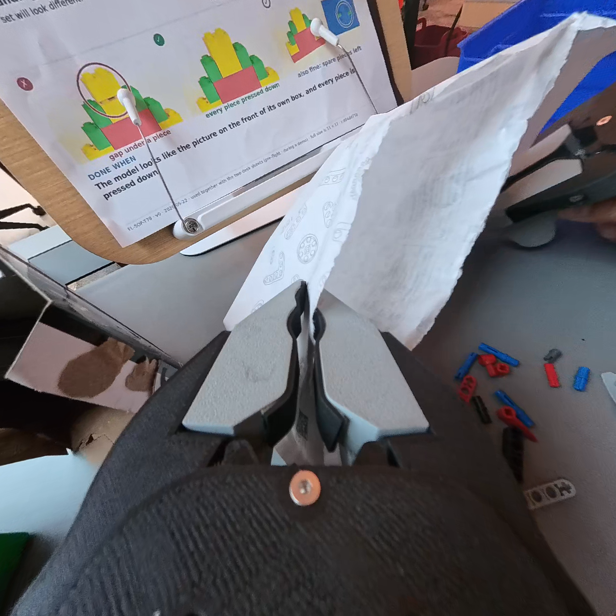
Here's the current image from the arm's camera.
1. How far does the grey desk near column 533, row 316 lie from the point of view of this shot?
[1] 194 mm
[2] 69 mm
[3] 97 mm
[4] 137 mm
1
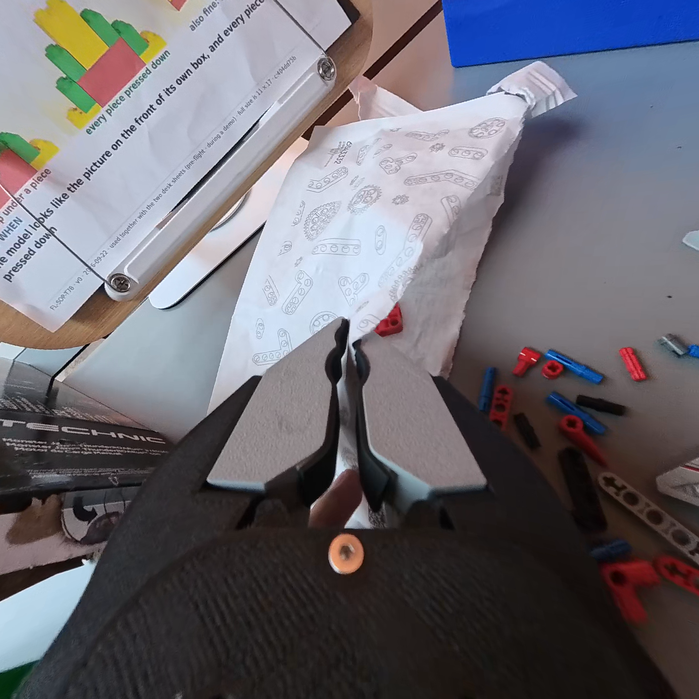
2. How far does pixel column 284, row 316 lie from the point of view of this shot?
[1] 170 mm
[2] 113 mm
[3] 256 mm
1
